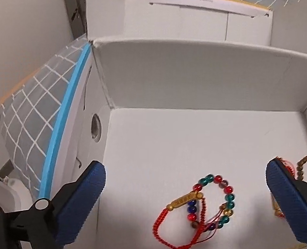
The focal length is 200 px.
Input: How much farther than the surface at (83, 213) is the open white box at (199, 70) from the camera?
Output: 0.138m
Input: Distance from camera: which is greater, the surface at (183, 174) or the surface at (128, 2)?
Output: the surface at (128, 2)
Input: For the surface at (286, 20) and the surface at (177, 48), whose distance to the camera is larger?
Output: the surface at (286, 20)
